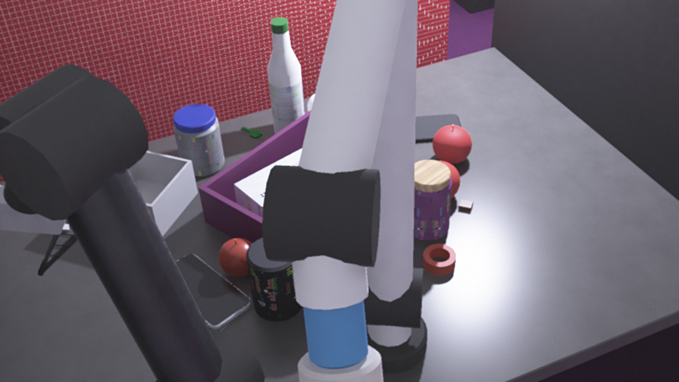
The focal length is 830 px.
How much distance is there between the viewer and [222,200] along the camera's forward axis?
131.3 centimetres

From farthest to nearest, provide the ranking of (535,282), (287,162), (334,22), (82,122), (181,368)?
(287,162) → (535,282) → (181,368) → (82,122) → (334,22)

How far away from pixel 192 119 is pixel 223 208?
19.8 cm

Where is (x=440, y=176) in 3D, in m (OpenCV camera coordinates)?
(0.155, -0.022, 1.268)

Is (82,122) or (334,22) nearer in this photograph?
(334,22)

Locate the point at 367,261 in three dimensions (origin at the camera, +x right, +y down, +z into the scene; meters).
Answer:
(0.022, 0.056, 0.653)

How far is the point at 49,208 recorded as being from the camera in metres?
0.799

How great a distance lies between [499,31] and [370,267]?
0.887 meters

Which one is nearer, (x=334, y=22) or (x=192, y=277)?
(x=334, y=22)

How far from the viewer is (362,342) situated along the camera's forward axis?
2.260 ft

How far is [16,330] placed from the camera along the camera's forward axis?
4.000ft

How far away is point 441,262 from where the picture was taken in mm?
1264

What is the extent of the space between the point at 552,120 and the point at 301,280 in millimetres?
1023

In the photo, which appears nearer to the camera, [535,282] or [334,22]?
[334,22]

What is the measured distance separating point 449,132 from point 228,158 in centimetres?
40.7

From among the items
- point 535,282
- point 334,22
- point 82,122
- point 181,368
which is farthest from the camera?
point 535,282

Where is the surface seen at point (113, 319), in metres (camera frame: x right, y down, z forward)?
(-0.336, 0.191, 1.228)

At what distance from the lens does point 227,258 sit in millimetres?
1252

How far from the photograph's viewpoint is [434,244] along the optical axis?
129.5cm

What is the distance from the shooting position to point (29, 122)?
0.768 m

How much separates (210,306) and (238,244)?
10.3 cm

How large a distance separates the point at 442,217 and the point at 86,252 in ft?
2.025

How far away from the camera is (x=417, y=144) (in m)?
1.531
